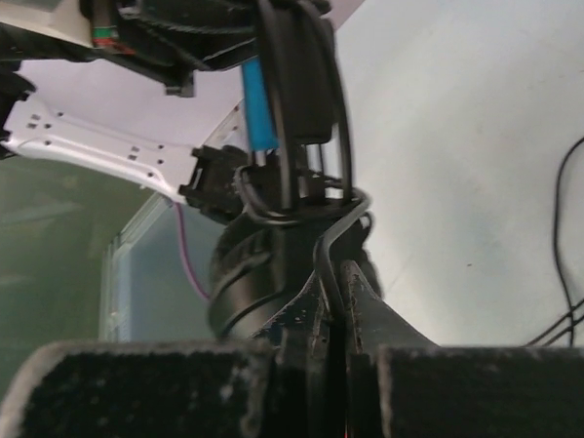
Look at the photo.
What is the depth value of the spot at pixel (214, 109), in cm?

82.1 centimetres

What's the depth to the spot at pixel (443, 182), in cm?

42.9 centimetres

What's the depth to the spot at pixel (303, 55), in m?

0.192 metres

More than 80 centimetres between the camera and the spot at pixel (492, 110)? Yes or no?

No

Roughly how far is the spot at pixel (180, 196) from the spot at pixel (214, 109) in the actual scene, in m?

0.373 metres

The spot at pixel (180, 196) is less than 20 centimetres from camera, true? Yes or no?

No

